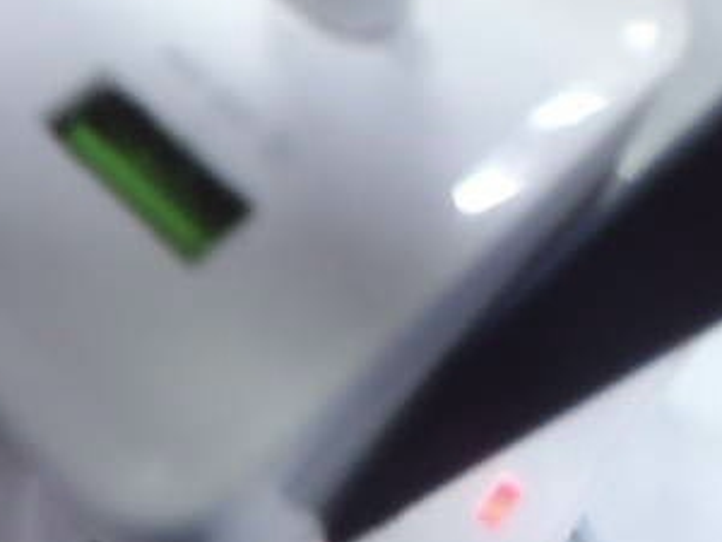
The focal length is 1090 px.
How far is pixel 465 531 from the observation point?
14.2 cm

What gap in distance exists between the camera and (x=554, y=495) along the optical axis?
147mm

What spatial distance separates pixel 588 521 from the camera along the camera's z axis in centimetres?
14.9

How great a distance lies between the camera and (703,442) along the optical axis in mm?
156

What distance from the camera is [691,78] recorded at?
7.30 inches
